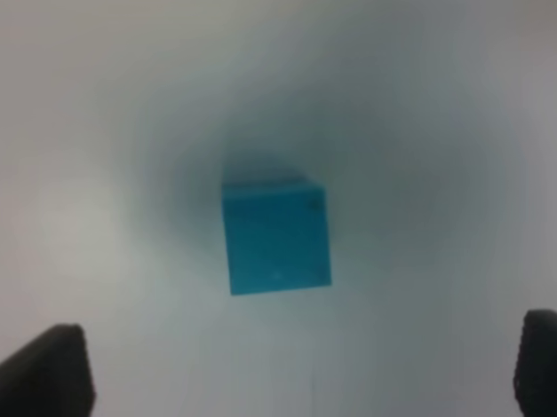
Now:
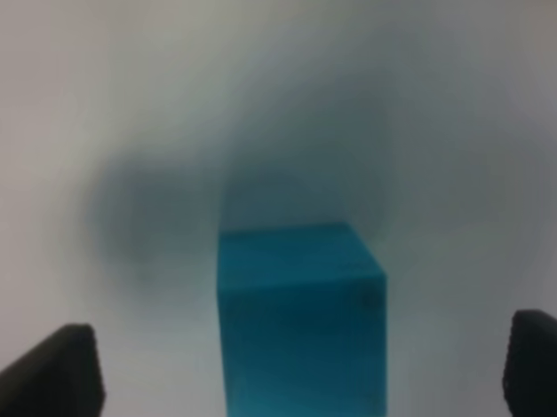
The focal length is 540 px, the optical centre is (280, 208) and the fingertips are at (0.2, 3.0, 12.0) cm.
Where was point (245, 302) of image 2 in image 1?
[239, 207]
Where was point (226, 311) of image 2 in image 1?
[228, 212]
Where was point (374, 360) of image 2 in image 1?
[319, 245]
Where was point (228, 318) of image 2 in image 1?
[229, 217]
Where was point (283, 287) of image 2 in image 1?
[262, 197]
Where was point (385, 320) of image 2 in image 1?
[325, 220]
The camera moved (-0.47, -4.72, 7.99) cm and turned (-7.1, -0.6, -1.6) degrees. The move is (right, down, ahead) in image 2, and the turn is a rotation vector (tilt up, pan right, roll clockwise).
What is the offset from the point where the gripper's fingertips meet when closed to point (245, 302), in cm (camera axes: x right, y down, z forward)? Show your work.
In image 1: (239, 207)
Lens distortion: small
With the camera's turn undone = (239, 207) rotated by (7.1, 0.6, 1.6) degrees = (245, 139)
Disparity in y = 139 - 302 = -163 px
Pixels from centre = 139 - 208 = -69 px
Depth = (focal length × move down - pixels from centre × move ahead) / disparity = (540 × (-4.72) - (-69) × 7.99) / (-163) = (-2548.8 - (-551.31)) / (-163) = -1997.49 / (-163) = 12.3 cm
Right of the camera = (x - centre x) × depth / focal length = (245 - 280) × 12.3 / 540 = -0.8 cm
Down from the camera = (y - centre y) × depth / focal length = (302 - 208) × 12.3 / 540 = 2.1 cm
Offset = (right, down, depth) - fingertips = (-0.8, 2.1, 12.3) - (0.2, 3.0, 12.0) = (-1.0, -0.9, 0.3) cm
If I closed now, would that point be between the fingertips? maybe
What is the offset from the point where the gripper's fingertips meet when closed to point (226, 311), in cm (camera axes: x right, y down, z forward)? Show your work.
In image 1: (228, 212)
Lens distortion: small
With the camera's turn undone = (228, 212) rotated by (7.1, 0.6, 1.6) degrees = (234, 143)
Disparity in y = 143 - 311 = -168 px
Pixels from centre = 143 - 208 = -65 px
Depth = (focal length × move down - pixels from centre × move ahead) / disparity = (540 × (-4.72) - (-65) × 7.99) / (-168) = (-2548.8 - (-519.35)) / (-168) = -2029.45 / (-168) = 12.1 cm
Right of the camera = (x - centre x) × depth / focal length = (226 - 280) × 12.1 / 540 = -1.2 cm
Down from the camera = (y - centre y) × depth / focal length = (311 - 208) × 12.1 / 540 = 2.3 cm
Offset = (right, down, depth) - fingertips = (-1.2, 2.3, 12.1) - (0.2, 3.0, 12.0) = (-1.4, -0.7, 0.1) cm
If I closed now, would that point be between the fingertips? yes
